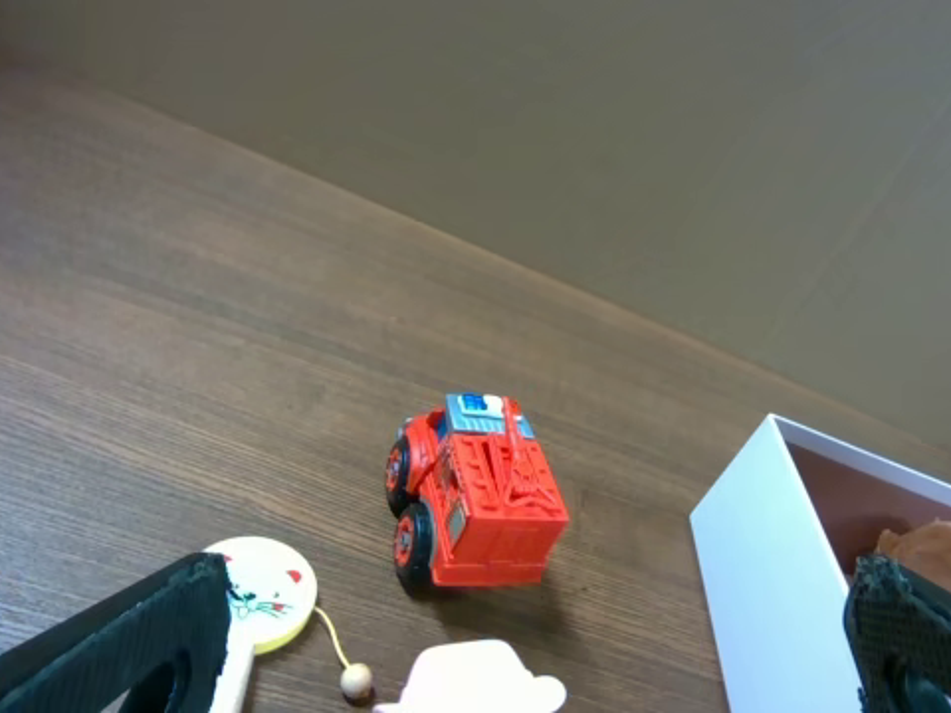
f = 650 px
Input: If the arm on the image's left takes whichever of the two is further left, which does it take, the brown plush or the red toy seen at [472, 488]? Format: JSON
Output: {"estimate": "the red toy"}
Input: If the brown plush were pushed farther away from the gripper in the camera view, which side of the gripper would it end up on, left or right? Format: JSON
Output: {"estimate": "right"}
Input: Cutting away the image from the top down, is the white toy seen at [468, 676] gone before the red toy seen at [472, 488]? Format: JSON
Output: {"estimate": "no"}
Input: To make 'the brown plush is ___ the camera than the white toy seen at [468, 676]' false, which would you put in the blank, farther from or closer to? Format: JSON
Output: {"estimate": "closer to"}
